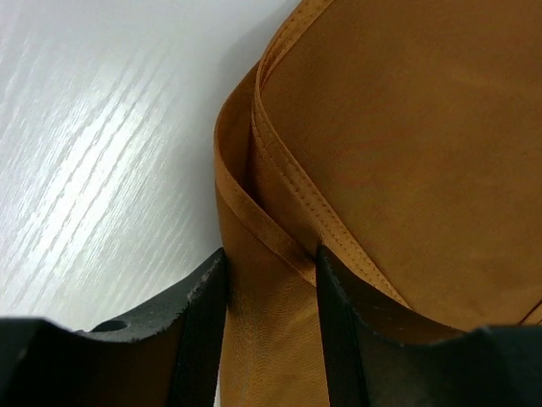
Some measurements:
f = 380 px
Question: What depth does the camera see the spot at [244, 234] at? Roughly is fine.
Answer: 0.15 m

Question: Work out how far the spot at [142, 119] is from the spot at [427, 304]. Roughly is fine.
Answer: 0.15 m

Question: Give me the direct distance from the spot at [144, 218] to the spot at [518, 14]. Roughly is fine.
Answer: 0.16 m

Question: Based on this photo, what's the distance between the spot at [98, 18] and the spot at [244, 234]? Roughly is fine.
Answer: 0.09 m

Question: Range to the spot at [144, 218]? Roughly is fine.
Answer: 0.14 m

